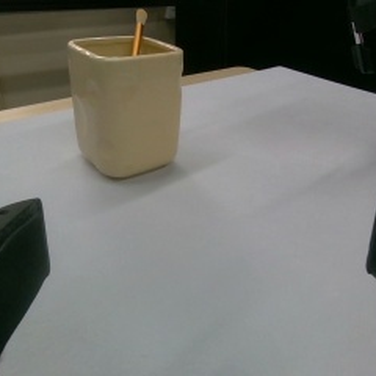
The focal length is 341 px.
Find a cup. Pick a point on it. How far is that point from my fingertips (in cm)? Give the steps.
Where the fingertips would meet: at (203, 210), depth: about 11.4 cm
Cup: at (127, 107), depth: about 27.5 cm
Forward = object depth - fingertip depth = 27.5 - 11.4 = 16.1 cm
Right of the fingertips: about -4.7 cm
Down from the fingertips: about -7.3 cm
Total distance = sqrt(forward^2 + right^2 + down^2) = sqrt(16.1^2 + (-4.7)^2 + (-7.3)^2) = 18.3 cm
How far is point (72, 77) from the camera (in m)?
0.30
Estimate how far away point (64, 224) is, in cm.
26.3
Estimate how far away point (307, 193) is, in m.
0.32
